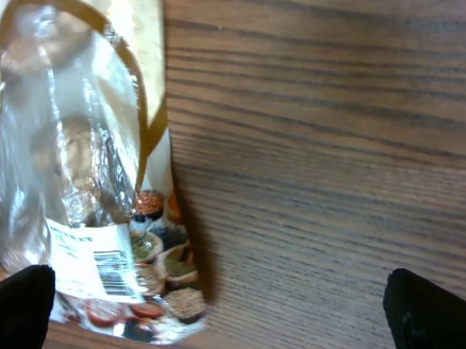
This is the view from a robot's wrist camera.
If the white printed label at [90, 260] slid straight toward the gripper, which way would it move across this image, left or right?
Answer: Right
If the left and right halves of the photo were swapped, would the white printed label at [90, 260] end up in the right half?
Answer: Yes
